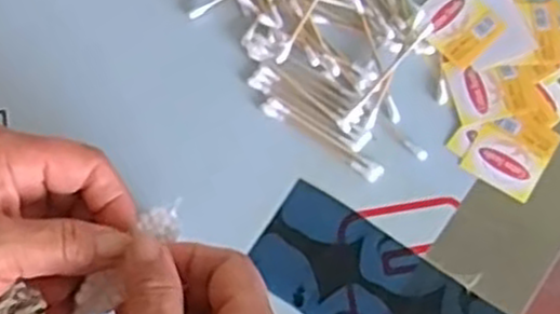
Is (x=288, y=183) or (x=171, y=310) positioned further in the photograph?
(x=288, y=183)

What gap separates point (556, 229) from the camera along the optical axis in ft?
1.39

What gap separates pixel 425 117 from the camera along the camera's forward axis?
44.0 cm

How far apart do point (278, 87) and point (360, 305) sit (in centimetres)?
12.6

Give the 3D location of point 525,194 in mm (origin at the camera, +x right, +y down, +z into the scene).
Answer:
(131, 20, 428)

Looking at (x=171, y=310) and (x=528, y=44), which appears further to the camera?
(x=528, y=44)

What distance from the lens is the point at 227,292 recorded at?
0.32 m

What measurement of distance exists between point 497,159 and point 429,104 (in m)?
0.05

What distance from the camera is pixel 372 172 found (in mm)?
429

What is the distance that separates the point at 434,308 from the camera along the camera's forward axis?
41.1 cm

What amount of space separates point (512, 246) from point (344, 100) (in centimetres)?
11.8

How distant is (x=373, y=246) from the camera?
0.42 metres

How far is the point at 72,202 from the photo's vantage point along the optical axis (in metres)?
0.34

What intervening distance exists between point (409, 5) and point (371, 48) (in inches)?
1.40

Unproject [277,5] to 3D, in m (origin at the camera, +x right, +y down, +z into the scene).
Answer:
(-0.002, -0.085, 0.451)

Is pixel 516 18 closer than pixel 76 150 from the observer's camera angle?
No

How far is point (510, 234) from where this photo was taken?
16.63 inches

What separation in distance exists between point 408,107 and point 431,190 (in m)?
0.05

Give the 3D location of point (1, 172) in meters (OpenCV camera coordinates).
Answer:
(-0.108, 0.006, 0.311)

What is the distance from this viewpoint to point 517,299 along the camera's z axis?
0.41 meters

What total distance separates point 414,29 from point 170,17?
13.8 cm
